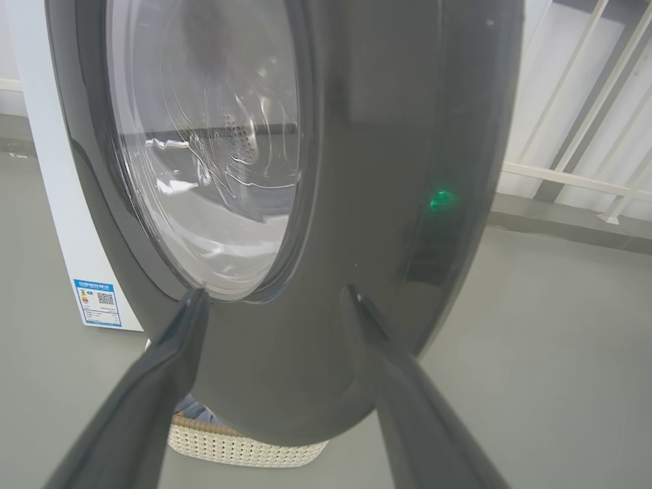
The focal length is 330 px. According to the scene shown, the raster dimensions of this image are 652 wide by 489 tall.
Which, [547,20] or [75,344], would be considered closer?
[75,344]

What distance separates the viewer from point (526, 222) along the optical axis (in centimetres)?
137.9

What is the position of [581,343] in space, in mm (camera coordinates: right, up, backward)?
(608, -239, -877)

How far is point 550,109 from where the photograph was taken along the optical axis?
1.232 metres

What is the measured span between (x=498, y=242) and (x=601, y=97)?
1.889 ft

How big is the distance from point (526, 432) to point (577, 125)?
44.26 inches

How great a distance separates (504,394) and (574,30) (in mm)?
1096

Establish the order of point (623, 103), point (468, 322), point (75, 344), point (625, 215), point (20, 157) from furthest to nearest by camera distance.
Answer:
point (625, 215), point (623, 103), point (20, 157), point (468, 322), point (75, 344)

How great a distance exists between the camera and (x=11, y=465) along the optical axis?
1.235 feet

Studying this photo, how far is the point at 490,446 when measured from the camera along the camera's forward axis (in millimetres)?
575

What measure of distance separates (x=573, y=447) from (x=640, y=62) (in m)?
1.187

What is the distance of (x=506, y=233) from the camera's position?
1367 mm

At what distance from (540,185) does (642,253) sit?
461mm

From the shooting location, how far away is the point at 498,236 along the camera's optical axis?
4.296 ft

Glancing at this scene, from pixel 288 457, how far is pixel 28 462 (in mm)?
339

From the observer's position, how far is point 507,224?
1385mm

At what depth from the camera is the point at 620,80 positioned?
3.788 feet

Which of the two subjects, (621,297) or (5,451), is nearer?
(5,451)

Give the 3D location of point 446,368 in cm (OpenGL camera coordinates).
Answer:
(23.6, -24.7, -70.7)

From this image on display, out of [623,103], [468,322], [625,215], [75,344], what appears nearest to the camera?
[75,344]

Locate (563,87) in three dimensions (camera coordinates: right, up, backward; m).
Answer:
(0.787, 0.522, -1.188)

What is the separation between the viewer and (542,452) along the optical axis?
601 millimetres

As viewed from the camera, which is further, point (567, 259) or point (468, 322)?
point (567, 259)
